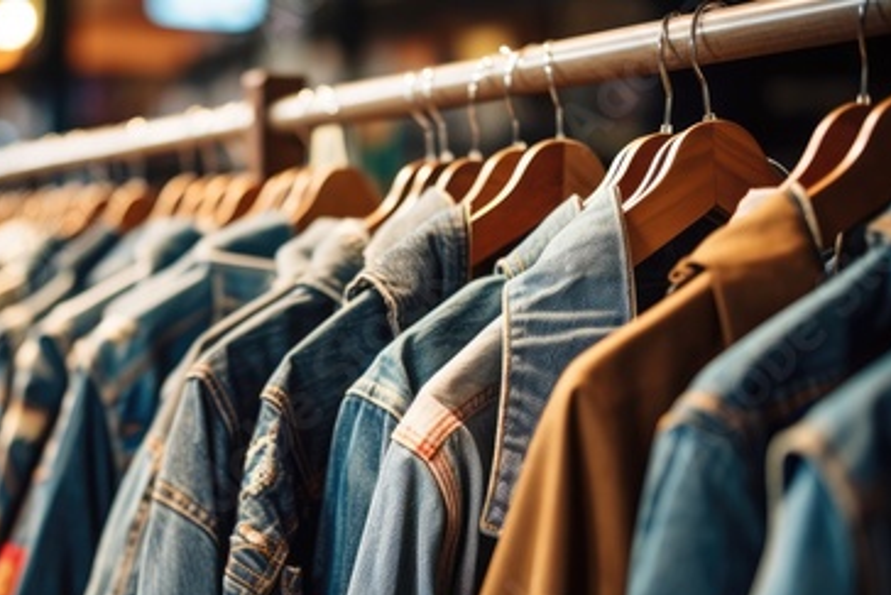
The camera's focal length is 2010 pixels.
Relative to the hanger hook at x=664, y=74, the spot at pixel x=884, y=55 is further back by 0.9 m.
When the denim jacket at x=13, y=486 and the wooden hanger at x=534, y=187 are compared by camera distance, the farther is the denim jacket.
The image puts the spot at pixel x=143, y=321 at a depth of 2.0 m.
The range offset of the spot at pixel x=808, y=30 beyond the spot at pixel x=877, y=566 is 0.3 m.
